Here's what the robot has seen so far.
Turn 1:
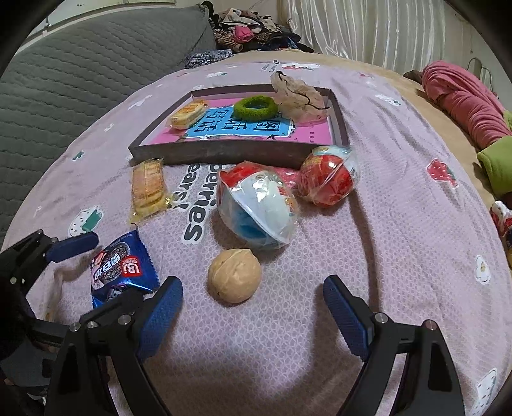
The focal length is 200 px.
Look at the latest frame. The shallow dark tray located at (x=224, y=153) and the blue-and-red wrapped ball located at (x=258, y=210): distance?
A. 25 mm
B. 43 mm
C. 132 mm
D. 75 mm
C. 132 mm
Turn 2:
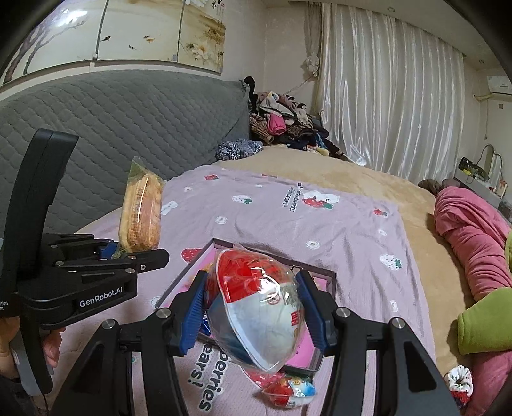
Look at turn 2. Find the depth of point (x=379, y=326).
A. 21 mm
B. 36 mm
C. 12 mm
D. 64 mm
D. 64 mm
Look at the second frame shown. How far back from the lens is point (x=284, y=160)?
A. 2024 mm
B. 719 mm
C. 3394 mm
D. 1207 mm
D. 1207 mm
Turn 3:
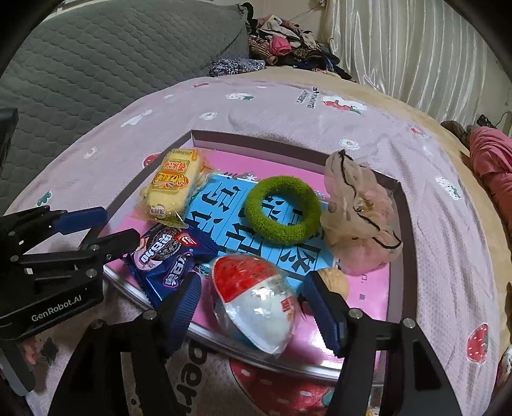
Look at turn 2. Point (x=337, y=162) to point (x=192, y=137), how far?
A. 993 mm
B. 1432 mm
A. 993 mm
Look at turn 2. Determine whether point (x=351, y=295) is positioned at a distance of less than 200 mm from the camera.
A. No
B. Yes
A. No
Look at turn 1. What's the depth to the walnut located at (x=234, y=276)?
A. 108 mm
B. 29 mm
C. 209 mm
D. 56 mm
A. 108 mm
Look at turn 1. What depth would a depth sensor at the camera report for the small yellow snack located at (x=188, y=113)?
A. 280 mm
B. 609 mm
A. 280 mm
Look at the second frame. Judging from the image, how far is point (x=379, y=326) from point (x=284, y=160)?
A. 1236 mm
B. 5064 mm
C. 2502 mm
A. 1236 mm
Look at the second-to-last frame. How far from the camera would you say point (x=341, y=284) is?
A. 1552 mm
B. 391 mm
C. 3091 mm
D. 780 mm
B. 391 mm
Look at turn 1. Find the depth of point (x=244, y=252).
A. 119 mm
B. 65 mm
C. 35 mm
A. 119 mm
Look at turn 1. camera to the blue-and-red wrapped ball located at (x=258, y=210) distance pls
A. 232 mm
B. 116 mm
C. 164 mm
B. 116 mm
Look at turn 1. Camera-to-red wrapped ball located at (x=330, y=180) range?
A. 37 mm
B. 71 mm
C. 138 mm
C. 138 mm
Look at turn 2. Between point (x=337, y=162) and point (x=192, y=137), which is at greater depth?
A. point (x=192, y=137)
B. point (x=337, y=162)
B. point (x=337, y=162)
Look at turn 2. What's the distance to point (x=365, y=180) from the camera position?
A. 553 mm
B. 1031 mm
B. 1031 mm
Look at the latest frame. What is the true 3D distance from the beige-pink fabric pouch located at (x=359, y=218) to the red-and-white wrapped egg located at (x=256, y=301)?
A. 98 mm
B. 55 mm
A. 98 mm
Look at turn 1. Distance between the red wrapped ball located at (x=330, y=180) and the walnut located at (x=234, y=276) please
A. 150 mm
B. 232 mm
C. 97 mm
C. 97 mm
